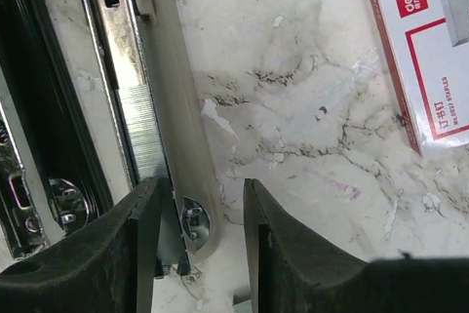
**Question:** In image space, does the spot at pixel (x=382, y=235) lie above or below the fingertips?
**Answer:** Below

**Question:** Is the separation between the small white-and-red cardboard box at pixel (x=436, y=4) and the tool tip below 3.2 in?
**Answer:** Nope

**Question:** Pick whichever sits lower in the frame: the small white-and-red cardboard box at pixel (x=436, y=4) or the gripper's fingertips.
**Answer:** The gripper's fingertips

